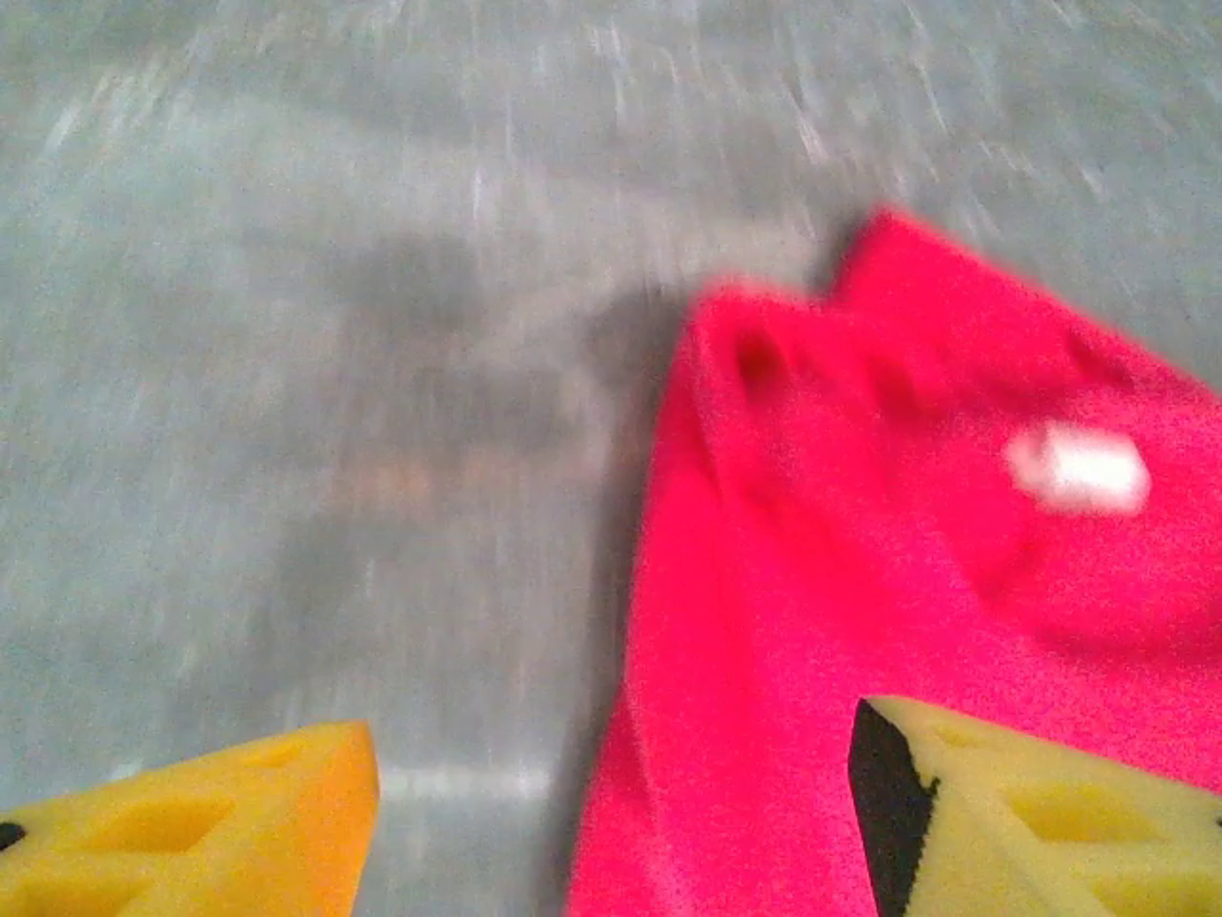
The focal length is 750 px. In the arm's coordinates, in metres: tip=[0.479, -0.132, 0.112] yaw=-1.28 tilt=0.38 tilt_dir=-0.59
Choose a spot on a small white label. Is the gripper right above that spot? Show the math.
Small white label: at (1081, 467)
Where the gripper would land: (500, 531)
Offset right in the picture ≈ 0.150 m
Offset up in the picture ≈ 0.009 m
Picture right, in the arm's axes = (cos(yaw), sin(yaw)) = (cos(-1.28), sin(-1.28)) = (0.287, -0.958)
Picture up, in the arm's axes = (-sin(yaw), cos(yaw)) = (0.958, 0.287)
Move = offset right × picture right + offset up × picture up = 0.150 × (0.287, -0.958) + 0.009 × (0.958, 0.287) = (0.052, -0.141) m
Target = tip + move = (0.479, -0.132) + (0.052, -0.141) = (0.531, -0.273) m
Length of the move = √(0.052² + (-0.141)²) = 0.150 m
Lined up (within 0.02 m)? 0.150 ≥ 0.02, so no
